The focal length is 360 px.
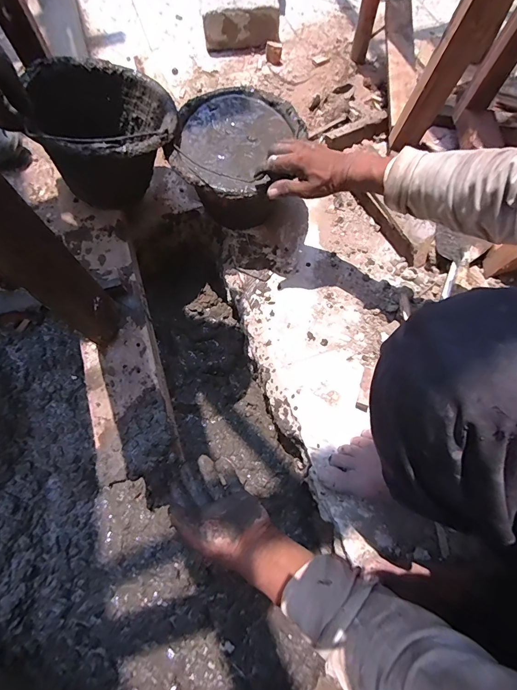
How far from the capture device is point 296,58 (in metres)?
0.91

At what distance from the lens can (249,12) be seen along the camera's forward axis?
33.75 inches

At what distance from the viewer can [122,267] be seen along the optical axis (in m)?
0.65

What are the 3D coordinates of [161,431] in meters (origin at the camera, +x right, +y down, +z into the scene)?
(-0.144, 0.128, 0.536)

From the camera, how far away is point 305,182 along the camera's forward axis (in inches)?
20.30

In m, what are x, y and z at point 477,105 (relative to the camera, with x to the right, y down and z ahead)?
(0.428, -0.469, 0.683)

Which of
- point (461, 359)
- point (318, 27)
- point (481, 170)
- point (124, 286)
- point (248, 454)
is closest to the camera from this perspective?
point (461, 359)

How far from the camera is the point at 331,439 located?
605 mm

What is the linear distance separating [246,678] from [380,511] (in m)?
0.36

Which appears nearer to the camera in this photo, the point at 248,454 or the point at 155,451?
the point at 155,451

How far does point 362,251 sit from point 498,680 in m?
0.63

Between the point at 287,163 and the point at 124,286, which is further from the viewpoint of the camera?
the point at 124,286

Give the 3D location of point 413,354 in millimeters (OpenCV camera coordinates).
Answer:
(95, 5, 219)

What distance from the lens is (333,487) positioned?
56.3cm

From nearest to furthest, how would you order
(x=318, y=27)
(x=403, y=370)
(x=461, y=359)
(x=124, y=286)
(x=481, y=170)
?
(x=461, y=359) → (x=403, y=370) → (x=481, y=170) → (x=124, y=286) → (x=318, y=27)

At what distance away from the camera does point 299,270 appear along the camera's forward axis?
2.336 ft

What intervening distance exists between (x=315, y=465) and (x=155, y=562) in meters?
0.34

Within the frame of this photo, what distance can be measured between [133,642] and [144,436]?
38.1 cm

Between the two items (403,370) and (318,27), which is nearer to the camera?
(403,370)

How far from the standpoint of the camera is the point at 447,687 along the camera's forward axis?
0.28 metres

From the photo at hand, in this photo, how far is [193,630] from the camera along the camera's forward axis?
0.63m

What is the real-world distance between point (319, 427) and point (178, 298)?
1.464 feet

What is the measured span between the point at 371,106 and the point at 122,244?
669 millimetres
